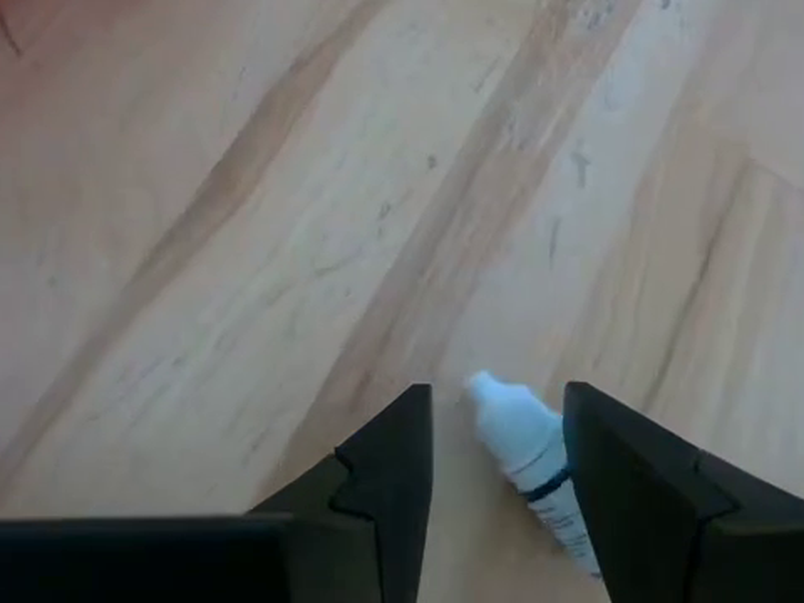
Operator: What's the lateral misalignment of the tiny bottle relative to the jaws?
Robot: 0.5 cm to the right.
